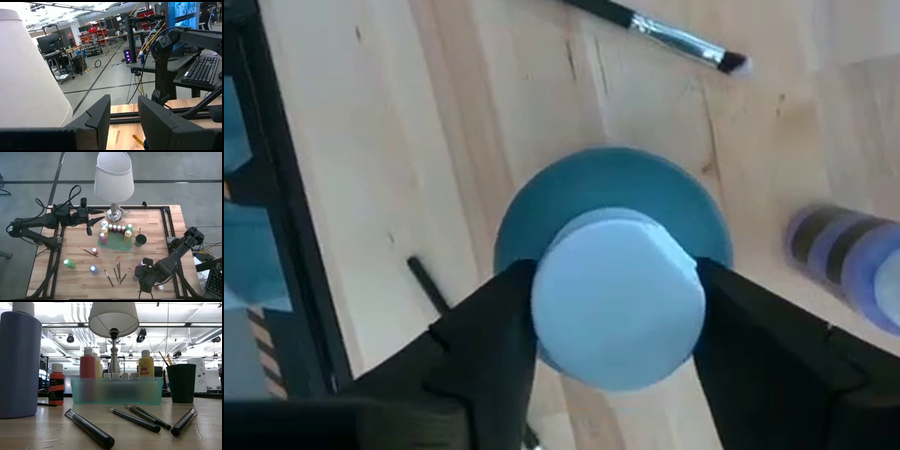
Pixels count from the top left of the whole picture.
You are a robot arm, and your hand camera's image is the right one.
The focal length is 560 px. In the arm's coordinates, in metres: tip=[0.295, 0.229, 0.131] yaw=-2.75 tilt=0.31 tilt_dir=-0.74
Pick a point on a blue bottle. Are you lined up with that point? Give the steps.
Blue bottle: at (613, 290)
Where the gripper would land: (624, 284)
Error right in the picture ≈ -0.002 m
Error up in the picture ≈ 0.004 m
Picture right, in the arm's axes = (cos(yaw), sin(yaw)) = (cos(-2.75), sin(-2.75)) = (-0.924, -0.382)
Picture up, in the arm's axes = (-sin(yaw), cos(yaw)) = (0.382, -0.924)
Move = error right · picture right + error up · picture up = -0.002 · (-0.924, -0.382) + 0.004 · (0.382, -0.924) = (0.003, -0.003) m
Target = tip + move = (0.295, 0.229) + (0.003, -0.003) = (0.298, 0.226) m
Length of the move = √(0.003² + (-0.003)²) = 0.004 m
Lined up (within 0.02 m)? 0.004 < 0.02, so yes
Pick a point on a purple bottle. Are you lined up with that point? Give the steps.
Purple bottle: at (899, 280)
Where the gripper would land: (624, 284)
Error right in the picture ≈ 0.074 m
Error up in the picture ≈ -0.010 m
Picture right, in the arm's axes = (cos(yaw), sin(yaw)) = (cos(-2.75), sin(-2.75)) = (-0.924, -0.382)
Picture up, in the arm's axes = (-sin(yaw), cos(yaw)) = (0.382, -0.924)
Move = error right · picture right + error up · picture up = 0.074 · (-0.924, -0.382) + (-0.010) · (0.382, -0.924) = (-0.072, -0.019) m
Target = tip + move = (0.295, 0.229) + (-0.072, -0.019) = (0.223, 0.210) m
Length of the move = √((-0.072)² + (-0.019)²) = 0.074 m
Lined up (within 0.02 m)? 0.074 ≥ 0.02, so no
